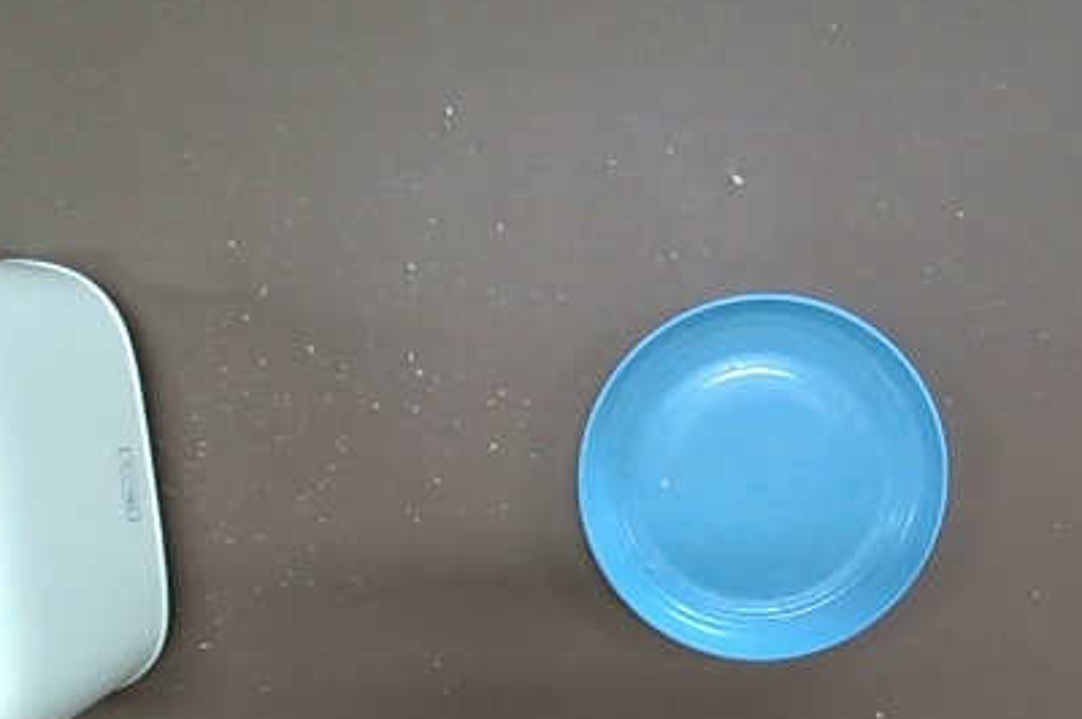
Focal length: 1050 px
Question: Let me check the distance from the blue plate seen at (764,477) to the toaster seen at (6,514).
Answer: 359mm

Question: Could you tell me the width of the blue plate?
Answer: 198mm

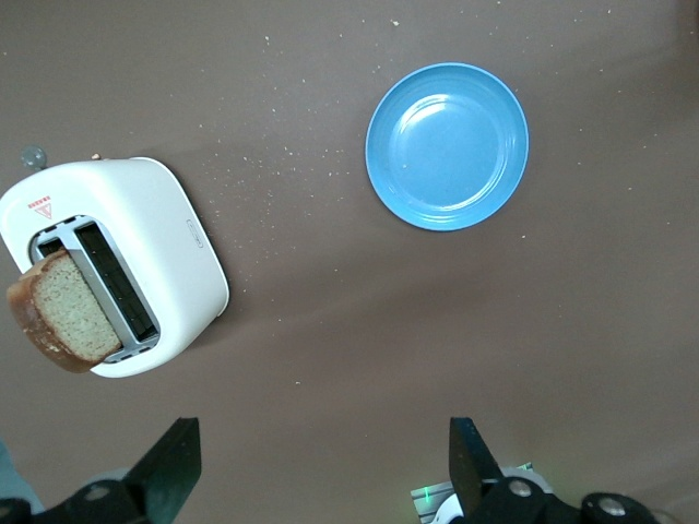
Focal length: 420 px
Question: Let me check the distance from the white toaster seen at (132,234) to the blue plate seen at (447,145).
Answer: 372mm

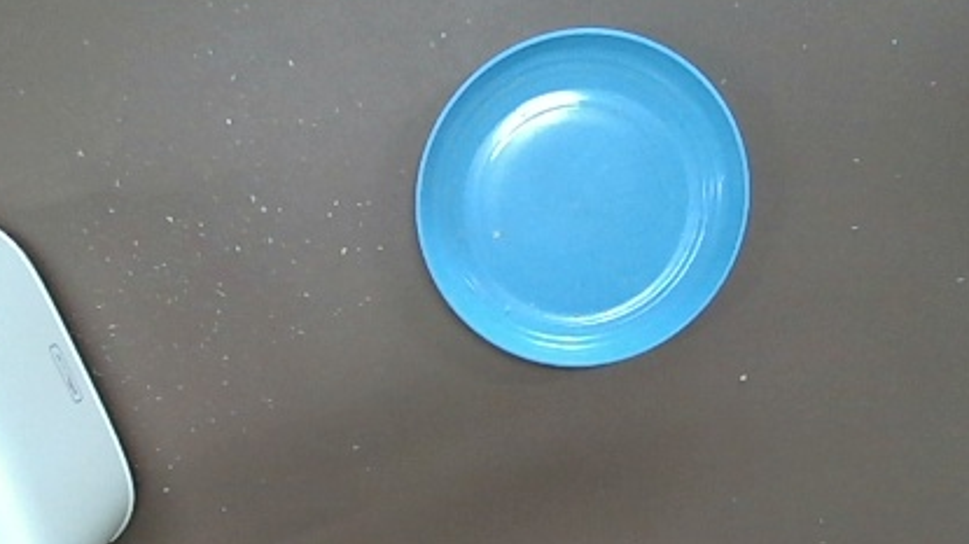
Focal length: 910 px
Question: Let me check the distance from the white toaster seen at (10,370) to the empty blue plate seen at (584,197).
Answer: 346mm

